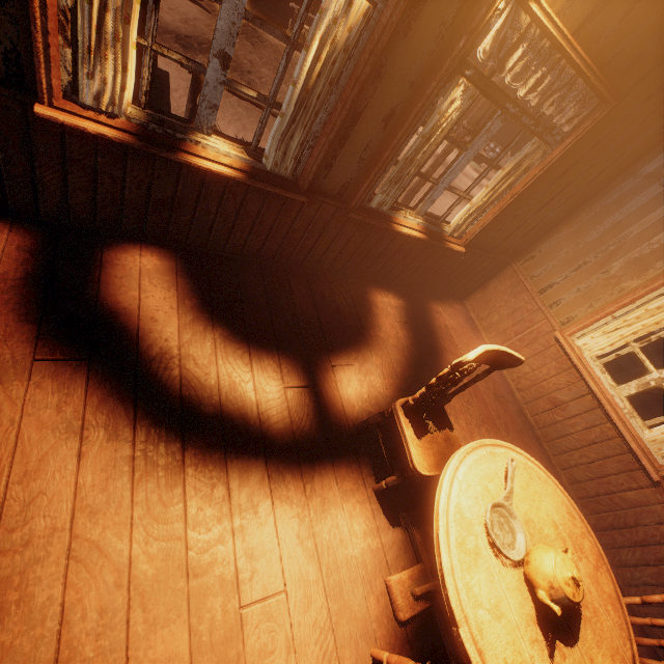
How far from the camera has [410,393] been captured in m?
3.22

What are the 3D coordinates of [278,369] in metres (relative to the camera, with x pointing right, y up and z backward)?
(-0.42, -0.30, -2.60)

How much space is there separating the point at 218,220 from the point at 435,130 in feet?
5.85

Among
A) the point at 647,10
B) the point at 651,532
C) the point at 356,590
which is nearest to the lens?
the point at 356,590

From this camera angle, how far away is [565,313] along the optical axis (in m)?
3.80

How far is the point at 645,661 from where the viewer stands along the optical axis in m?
1.92

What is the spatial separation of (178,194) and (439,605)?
3291mm

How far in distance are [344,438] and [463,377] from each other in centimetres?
99

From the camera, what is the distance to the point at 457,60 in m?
2.05

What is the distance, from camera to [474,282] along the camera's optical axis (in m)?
4.52

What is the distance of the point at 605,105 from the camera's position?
8.56 feet

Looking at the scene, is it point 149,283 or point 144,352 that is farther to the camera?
point 149,283

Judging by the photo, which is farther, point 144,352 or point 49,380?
point 144,352

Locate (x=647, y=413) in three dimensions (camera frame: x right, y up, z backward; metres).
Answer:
(3.95, -1.02, -4.15)

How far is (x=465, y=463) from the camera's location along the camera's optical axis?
1911 mm

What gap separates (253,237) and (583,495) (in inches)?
168

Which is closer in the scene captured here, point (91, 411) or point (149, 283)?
point (91, 411)

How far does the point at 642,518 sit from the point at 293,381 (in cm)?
355

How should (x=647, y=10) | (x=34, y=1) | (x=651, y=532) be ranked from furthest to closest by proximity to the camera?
(x=651, y=532), (x=647, y=10), (x=34, y=1)

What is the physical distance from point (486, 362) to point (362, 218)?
5.18 feet

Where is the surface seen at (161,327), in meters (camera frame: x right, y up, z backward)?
(-1.18, 0.03, -2.30)

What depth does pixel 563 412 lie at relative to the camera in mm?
3723

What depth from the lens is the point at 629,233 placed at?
3.38 metres
